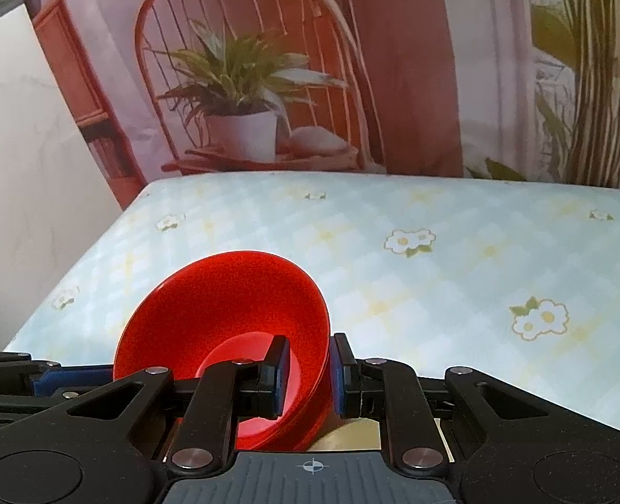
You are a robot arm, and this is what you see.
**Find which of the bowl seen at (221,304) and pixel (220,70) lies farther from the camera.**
pixel (220,70)

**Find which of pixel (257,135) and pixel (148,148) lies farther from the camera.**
pixel (148,148)

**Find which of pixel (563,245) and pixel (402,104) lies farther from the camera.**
pixel (402,104)

